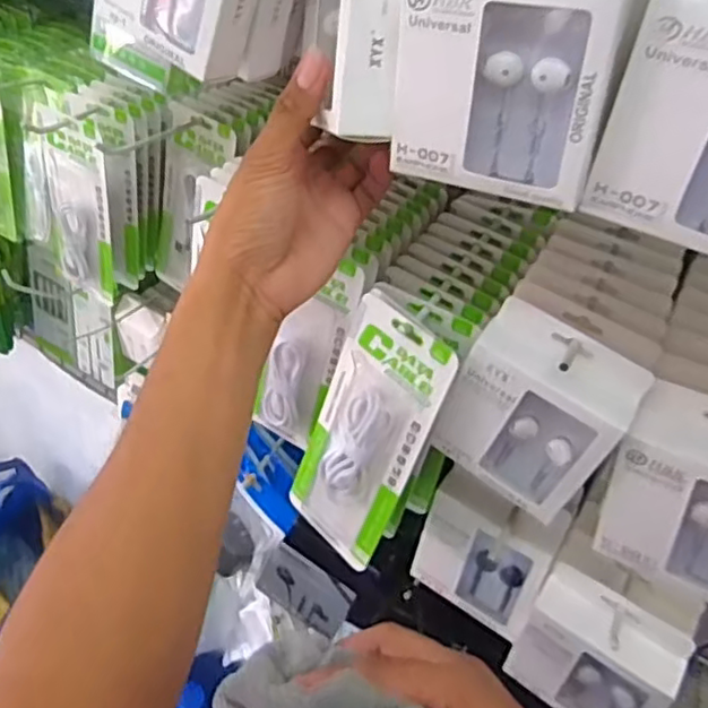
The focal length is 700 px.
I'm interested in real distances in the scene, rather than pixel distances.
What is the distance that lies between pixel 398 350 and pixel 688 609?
270 mm

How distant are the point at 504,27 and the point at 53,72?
469 mm

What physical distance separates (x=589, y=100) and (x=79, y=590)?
0.997 ft

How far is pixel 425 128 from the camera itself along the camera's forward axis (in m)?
0.336

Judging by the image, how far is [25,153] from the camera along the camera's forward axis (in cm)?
65.8

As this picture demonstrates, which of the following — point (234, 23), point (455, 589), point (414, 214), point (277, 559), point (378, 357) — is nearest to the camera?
point (234, 23)

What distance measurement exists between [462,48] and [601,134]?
0.072 meters

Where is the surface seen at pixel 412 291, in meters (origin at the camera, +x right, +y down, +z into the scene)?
(0.038, -0.046, 0.491)

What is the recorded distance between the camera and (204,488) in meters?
0.359

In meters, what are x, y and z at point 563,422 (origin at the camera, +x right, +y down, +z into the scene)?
(0.121, 0.036, 0.447)

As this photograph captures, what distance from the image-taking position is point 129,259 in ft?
2.197

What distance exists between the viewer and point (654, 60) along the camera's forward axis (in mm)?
288

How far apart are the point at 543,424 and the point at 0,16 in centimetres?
68.2

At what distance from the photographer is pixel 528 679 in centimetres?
59.3

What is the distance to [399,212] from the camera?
0.540m

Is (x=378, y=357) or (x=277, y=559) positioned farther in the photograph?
(x=277, y=559)

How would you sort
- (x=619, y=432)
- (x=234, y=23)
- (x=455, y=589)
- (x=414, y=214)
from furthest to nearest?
(x=455, y=589)
(x=414, y=214)
(x=619, y=432)
(x=234, y=23)

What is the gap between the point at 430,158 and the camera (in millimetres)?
343

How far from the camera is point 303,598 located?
2.354 feet

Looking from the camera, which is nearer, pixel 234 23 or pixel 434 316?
pixel 234 23

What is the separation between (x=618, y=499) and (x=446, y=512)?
15.6 centimetres

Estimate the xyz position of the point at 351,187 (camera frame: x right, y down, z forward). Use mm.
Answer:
(-2, -104, 425)

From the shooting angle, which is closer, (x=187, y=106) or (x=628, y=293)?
(x=628, y=293)
